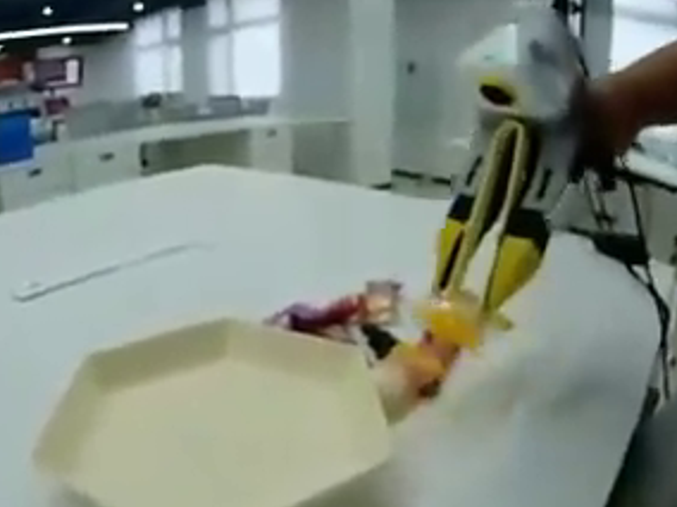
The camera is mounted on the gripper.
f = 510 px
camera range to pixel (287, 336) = 0.367 m
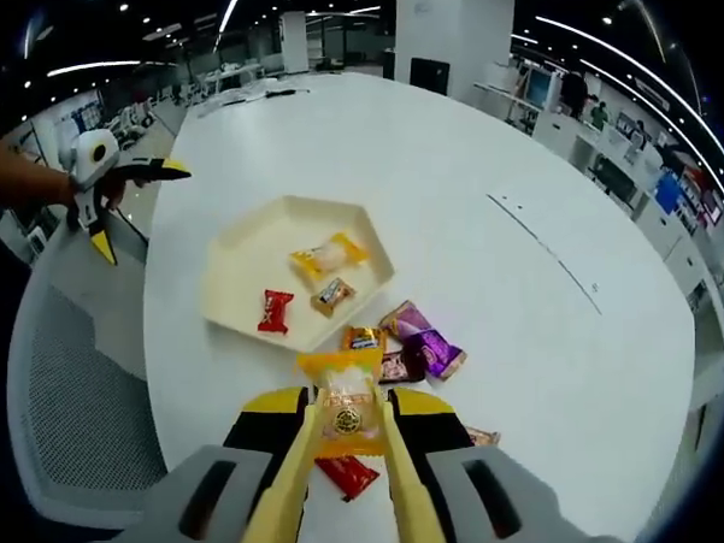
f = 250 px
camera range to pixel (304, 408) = 0.086 m
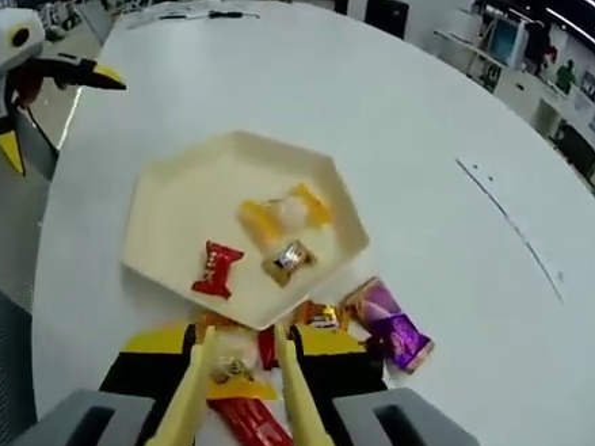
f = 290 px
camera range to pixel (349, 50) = 0.730 m
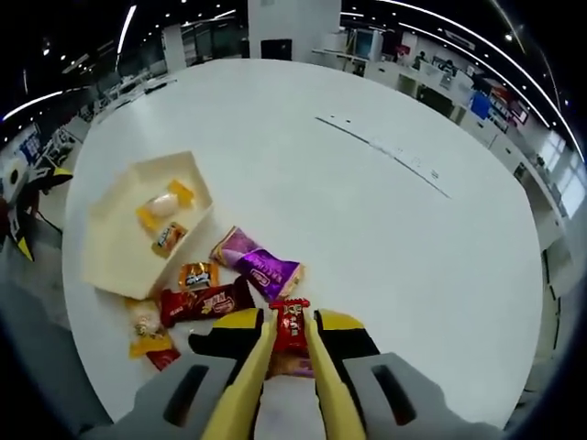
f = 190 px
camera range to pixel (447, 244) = 0.193 m
